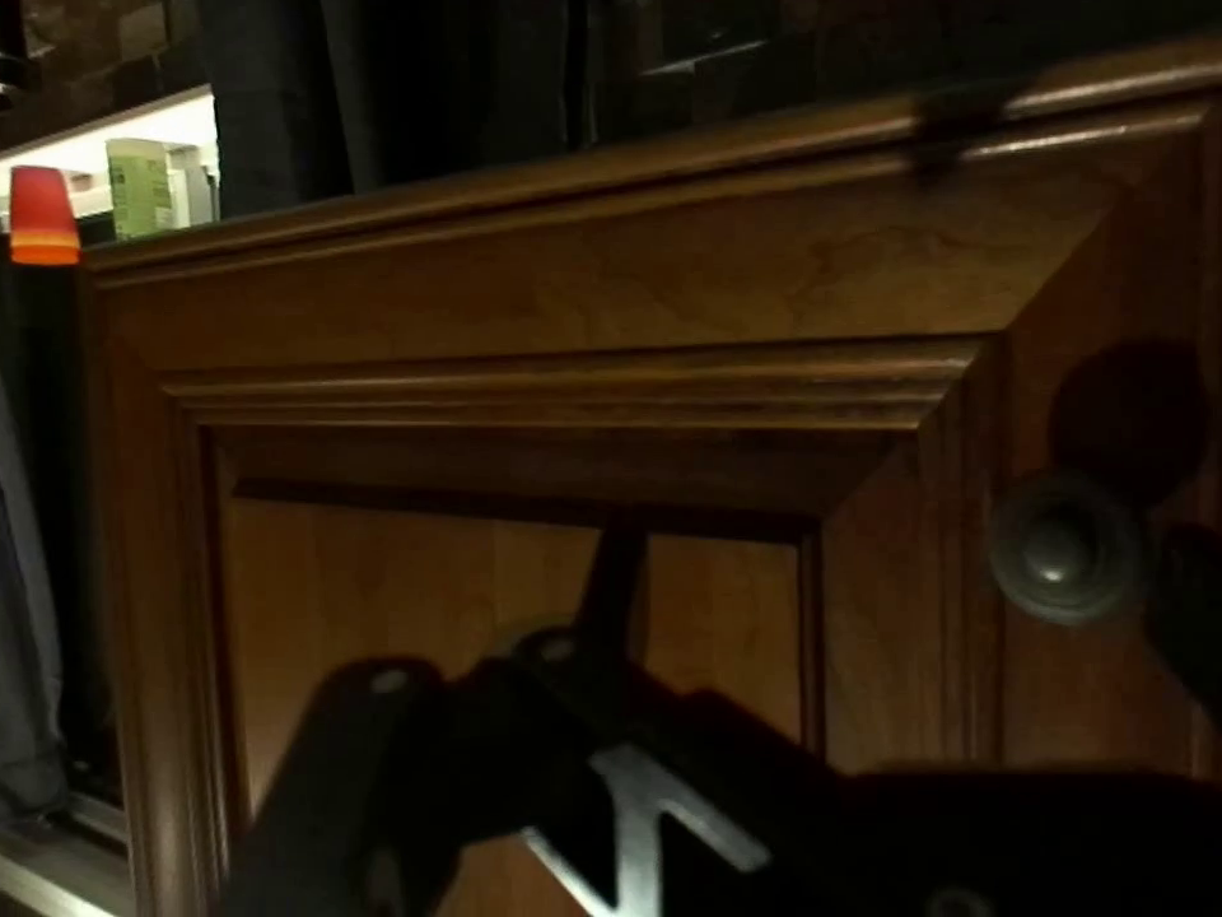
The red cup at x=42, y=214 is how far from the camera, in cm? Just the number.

123

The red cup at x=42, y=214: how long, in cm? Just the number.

13

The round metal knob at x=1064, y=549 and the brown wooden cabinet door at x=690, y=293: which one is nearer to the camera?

round metal knob

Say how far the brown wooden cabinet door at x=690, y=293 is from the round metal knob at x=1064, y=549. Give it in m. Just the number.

0.11

